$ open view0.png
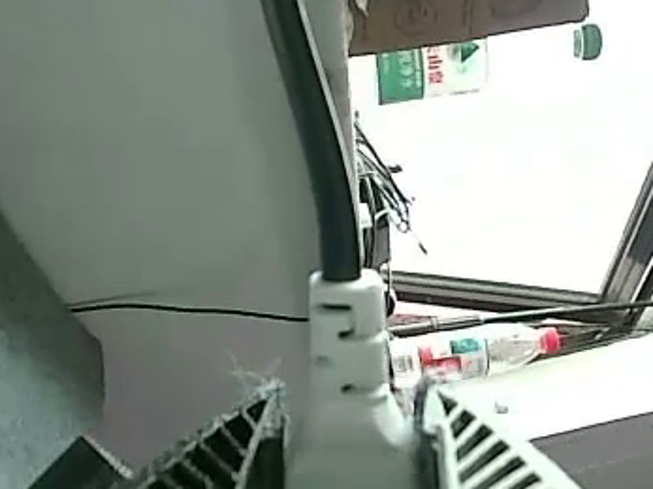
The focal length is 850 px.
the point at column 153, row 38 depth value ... 21.4 inches.
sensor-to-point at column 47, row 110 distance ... 22.6 inches.
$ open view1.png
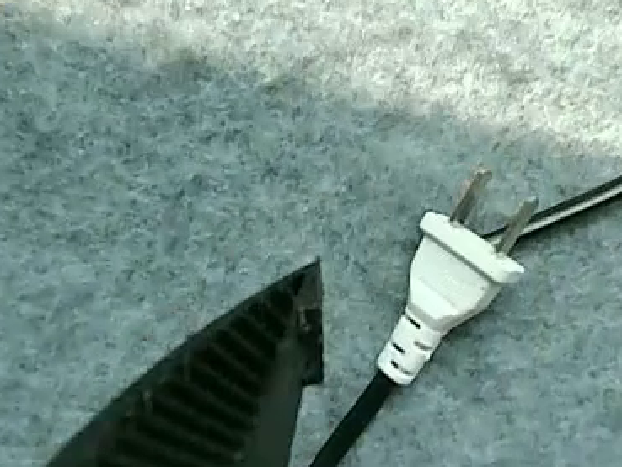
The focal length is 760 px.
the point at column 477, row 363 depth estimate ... 7.2 inches.
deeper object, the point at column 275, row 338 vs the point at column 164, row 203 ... The point at column 164, row 203.
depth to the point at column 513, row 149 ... 7.0 inches.
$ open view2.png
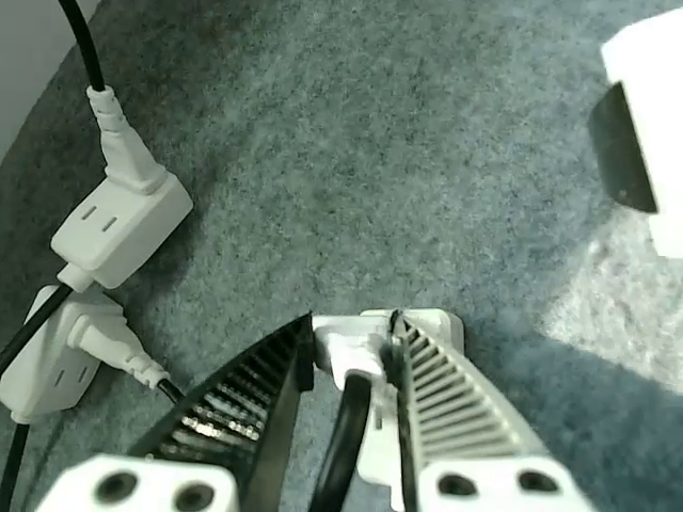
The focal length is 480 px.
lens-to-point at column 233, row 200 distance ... 7.8 inches.
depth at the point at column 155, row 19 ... 9.3 inches.
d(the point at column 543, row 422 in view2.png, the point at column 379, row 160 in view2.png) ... 4.0 inches.
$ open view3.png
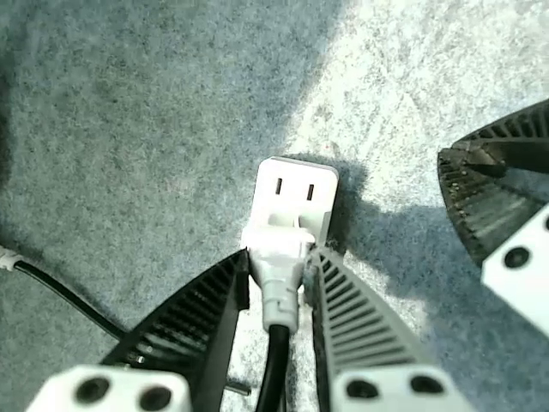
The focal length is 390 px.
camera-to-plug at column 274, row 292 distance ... 4.6 inches.
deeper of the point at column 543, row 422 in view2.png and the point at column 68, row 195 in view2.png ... The point at column 68, row 195 in view2.png.
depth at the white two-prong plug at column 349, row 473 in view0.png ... 4.6 inches.
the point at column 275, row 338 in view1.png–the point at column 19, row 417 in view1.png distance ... 3.6 inches.
